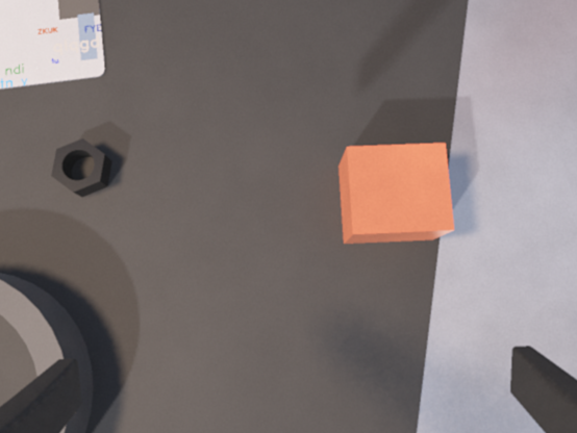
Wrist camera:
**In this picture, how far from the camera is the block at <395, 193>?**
7.5 in

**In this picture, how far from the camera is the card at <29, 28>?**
9.0 in

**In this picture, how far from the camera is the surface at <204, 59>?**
9.0 in

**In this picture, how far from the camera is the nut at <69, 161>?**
8.4 in

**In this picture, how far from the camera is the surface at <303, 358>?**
8.1 in

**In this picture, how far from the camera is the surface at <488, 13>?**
9.2 in

